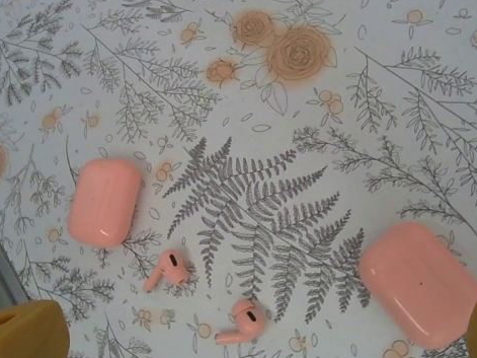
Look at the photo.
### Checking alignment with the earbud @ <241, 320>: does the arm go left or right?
Left.

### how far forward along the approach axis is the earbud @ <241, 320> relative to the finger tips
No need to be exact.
4 in.

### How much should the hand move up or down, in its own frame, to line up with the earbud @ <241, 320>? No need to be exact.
4 in down.

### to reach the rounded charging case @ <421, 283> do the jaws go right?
Yes.

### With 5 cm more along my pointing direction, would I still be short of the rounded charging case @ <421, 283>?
Yes.

